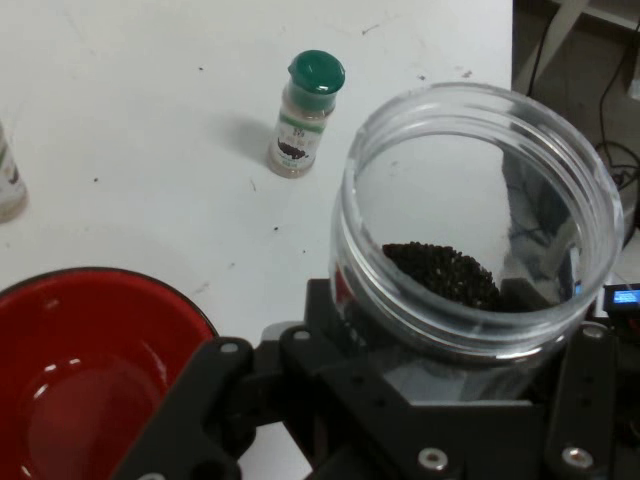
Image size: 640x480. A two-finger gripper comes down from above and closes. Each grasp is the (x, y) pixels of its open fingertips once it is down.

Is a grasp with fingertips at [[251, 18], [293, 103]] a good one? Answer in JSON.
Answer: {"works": false, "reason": "finger_hits_object"}

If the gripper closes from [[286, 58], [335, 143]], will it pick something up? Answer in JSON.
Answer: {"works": true}

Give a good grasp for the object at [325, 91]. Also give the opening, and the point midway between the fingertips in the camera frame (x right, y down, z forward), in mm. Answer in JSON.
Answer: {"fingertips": [[268, 87], [350, 112]], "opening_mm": 60, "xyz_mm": [-8, -97, 424]}

